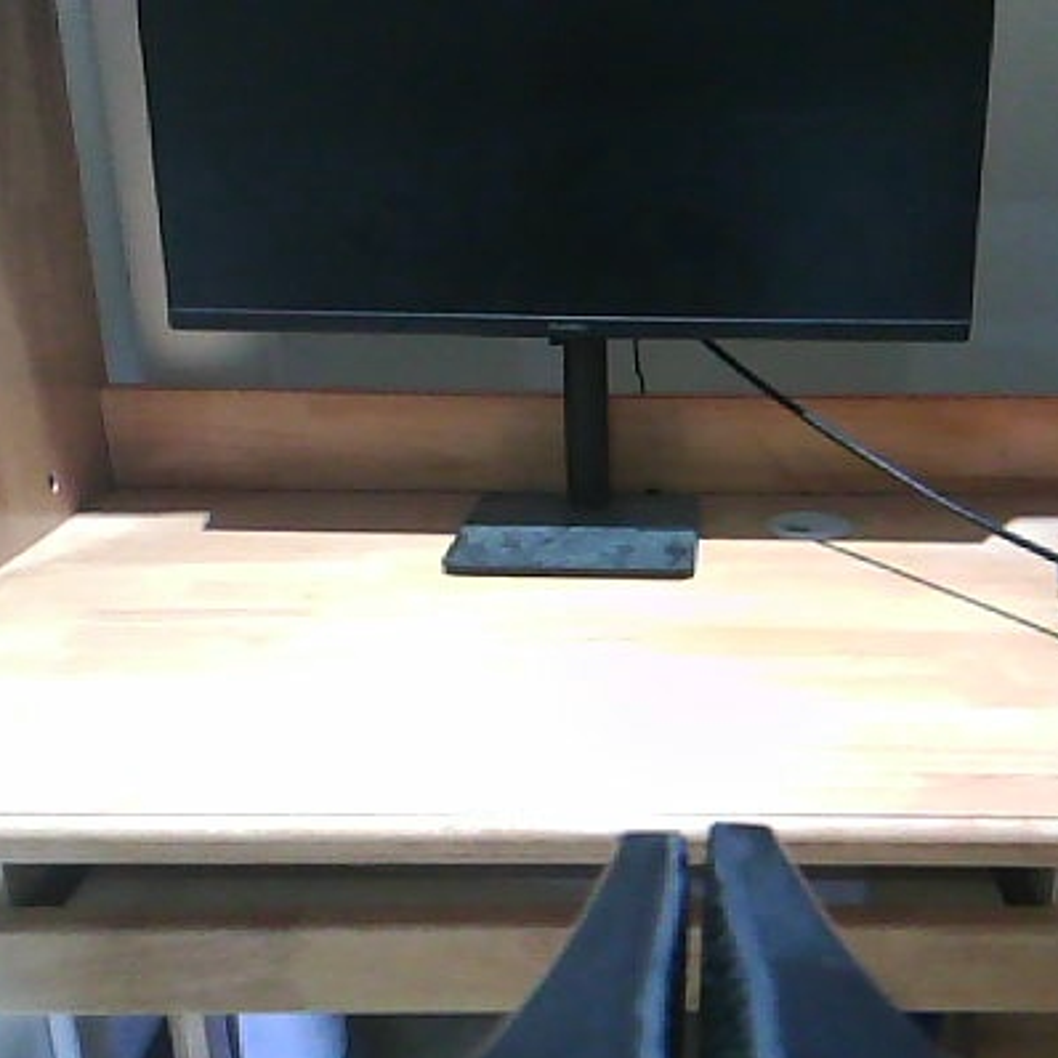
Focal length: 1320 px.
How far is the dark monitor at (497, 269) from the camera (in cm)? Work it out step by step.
Real span: about 53.9 cm
Edges: (168, 269), (971, 269)
Span in the image = 971 - 168 = 803 px
Distance from the camera = focal length * real span / span in the image = 1320 * 53.9 / 803 = 88.6 cm
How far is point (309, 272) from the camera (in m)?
0.879
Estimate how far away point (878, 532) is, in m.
1.033
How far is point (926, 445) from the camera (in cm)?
113.1
